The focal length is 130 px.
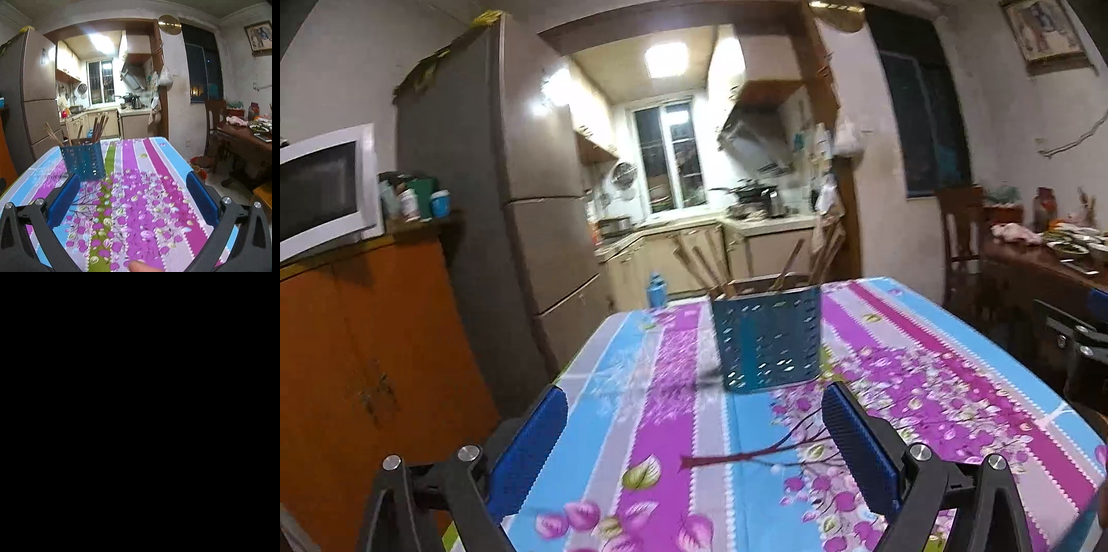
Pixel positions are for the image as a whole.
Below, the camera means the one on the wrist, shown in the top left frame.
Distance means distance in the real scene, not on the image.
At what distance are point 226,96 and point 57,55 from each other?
9.742 feet

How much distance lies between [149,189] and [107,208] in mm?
141

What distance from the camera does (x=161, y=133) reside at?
1838mm

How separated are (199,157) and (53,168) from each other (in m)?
1.813

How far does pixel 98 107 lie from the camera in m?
3.360

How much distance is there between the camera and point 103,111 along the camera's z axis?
10.304ft

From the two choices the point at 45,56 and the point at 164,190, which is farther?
the point at 45,56

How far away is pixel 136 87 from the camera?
264.6 cm

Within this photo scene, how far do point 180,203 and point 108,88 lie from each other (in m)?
3.717

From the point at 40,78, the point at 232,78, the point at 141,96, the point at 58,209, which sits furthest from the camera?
the point at 141,96

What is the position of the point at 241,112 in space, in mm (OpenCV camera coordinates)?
(1633, -369, 1461)

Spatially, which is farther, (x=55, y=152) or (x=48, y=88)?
(x=48, y=88)

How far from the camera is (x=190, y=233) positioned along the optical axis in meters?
0.201

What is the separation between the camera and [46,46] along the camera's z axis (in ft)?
2.708

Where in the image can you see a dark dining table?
(262, 142)

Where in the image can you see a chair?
[215,119]

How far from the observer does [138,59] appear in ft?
6.169

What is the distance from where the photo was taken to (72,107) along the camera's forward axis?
110.63 inches

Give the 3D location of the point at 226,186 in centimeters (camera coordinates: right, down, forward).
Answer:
(107.5, 58.7, 114.8)
